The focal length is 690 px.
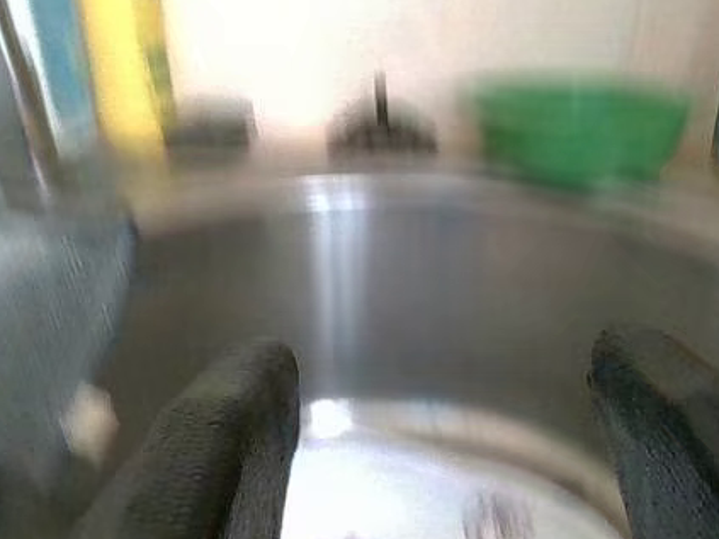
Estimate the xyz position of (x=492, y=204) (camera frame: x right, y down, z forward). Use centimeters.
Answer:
(7.8, -3.8, 40.5)

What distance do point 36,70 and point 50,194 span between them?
76 millimetres

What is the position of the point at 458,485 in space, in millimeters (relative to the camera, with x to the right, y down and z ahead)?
(51, 111, 348)

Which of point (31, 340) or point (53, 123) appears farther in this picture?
point (53, 123)

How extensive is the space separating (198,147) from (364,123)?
0.113 m

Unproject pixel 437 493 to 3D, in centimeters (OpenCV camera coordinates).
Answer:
(3.9, 11.3, 34.2)

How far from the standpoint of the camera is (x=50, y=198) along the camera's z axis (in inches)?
14.59

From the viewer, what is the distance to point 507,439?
38.1 centimetres

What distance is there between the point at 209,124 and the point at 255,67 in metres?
0.054

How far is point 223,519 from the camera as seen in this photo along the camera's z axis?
6.0 centimetres

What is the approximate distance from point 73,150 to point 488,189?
0.815 feet

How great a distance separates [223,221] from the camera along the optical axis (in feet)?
1.294

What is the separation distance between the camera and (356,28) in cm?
48.3

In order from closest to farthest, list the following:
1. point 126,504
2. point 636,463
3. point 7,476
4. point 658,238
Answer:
point 126,504
point 636,463
point 7,476
point 658,238

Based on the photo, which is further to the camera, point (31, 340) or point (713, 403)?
point (31, 340)

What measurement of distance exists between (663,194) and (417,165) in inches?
5.87

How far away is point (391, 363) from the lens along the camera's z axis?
42.3 centimetres

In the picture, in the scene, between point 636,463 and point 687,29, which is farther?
point 687,29

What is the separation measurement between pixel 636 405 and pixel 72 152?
0.403 meters

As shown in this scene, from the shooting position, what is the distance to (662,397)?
7.3cm

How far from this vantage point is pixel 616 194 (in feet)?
1.316

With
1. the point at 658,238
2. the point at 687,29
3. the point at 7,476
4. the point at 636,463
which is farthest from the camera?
the point at 687,29

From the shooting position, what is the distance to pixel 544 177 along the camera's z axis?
411 mm
